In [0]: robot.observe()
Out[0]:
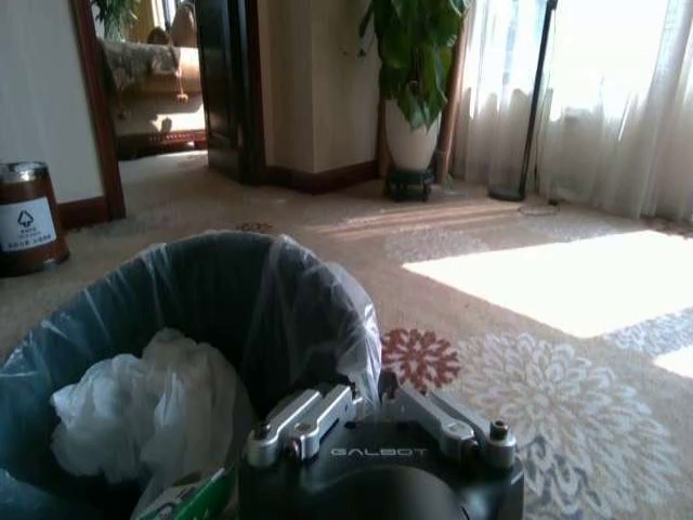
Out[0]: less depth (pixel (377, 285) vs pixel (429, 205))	pixel (377, 285)
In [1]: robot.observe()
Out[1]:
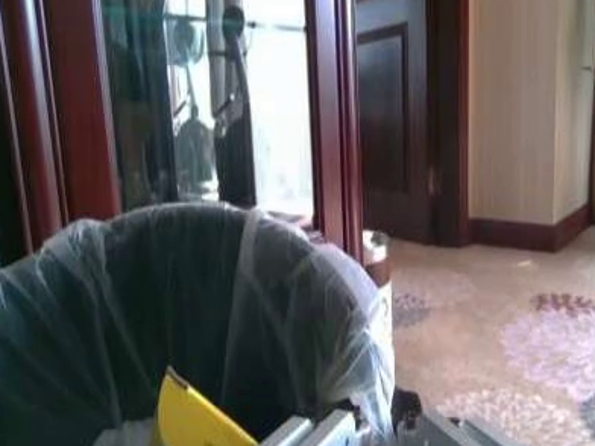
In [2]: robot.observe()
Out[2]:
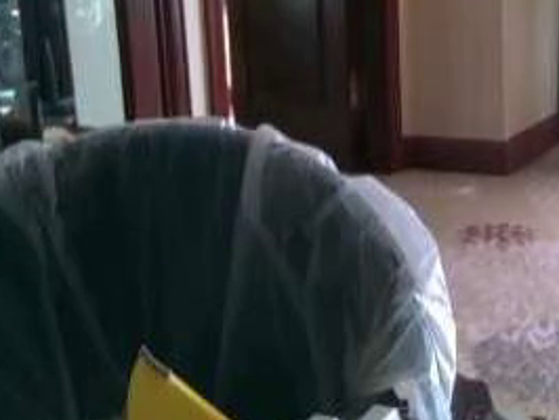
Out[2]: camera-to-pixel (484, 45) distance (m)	2.31
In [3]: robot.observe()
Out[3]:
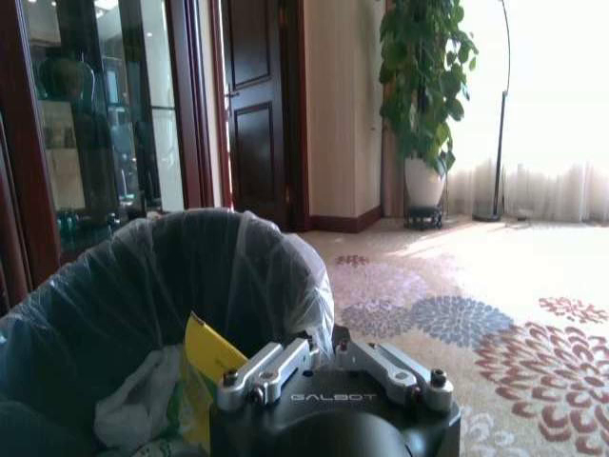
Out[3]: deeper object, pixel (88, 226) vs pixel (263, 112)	pixel (263, 112)
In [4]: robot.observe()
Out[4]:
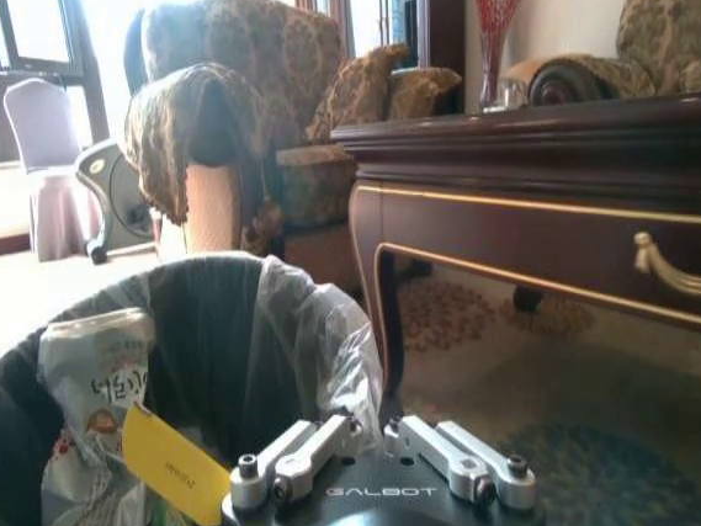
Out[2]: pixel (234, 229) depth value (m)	0.25
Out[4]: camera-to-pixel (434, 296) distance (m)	1.60
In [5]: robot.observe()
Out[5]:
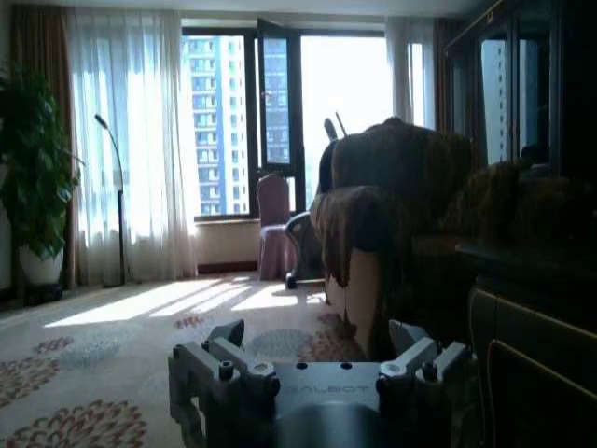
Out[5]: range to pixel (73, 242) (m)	3.36
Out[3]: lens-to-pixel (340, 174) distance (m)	2.44
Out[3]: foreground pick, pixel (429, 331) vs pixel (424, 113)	pixel (429, 331)
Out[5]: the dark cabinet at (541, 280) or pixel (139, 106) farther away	pixel (139, 106)
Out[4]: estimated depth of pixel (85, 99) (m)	3.17
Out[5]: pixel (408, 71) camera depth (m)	3.86
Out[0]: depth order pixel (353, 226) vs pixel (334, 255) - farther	pixel (353, 226)
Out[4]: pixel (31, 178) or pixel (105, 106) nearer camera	pixel (31, 178)
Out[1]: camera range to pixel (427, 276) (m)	1.91
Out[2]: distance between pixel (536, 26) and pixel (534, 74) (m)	0.14
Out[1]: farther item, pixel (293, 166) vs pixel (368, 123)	pixel (368, 123)
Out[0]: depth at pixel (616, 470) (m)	0.61
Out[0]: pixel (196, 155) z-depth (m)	3.15
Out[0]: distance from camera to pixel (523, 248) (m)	1.45
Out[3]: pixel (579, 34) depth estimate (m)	2.28
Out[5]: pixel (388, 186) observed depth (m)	1.86
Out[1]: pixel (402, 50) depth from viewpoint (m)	2.35
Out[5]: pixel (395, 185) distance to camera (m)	1.87
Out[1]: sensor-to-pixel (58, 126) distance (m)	0.56
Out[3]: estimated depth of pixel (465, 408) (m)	0.77
